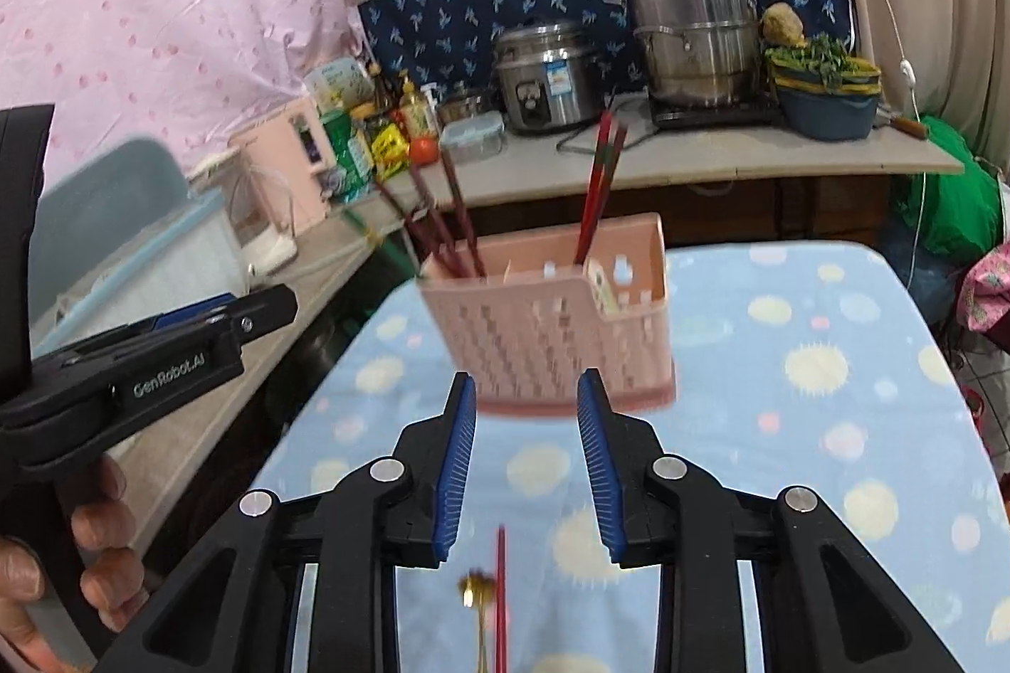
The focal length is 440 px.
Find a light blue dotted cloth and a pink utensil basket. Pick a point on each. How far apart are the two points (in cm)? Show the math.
Light blue dotted cloth: at (813, 375), depth ≈ 32.0 cm
Pink utensil basket: at (524, 331), depth ≈ 32.7 cm
Offset across the image ≈ 25.6 cm
Depth offset = 32.7 - 32.0 = 0.7 cm
Straight-line distance = √(offset across the image² + depth offset²) = √(25.6² + 0.7²) = 25.6 cm
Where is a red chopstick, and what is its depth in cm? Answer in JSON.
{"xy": [501, 539], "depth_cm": 28.4}
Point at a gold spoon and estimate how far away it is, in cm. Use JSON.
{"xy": [477, 587], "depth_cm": 24.6}
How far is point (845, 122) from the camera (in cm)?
62.2
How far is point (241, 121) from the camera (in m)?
0.809
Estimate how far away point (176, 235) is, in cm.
41.1
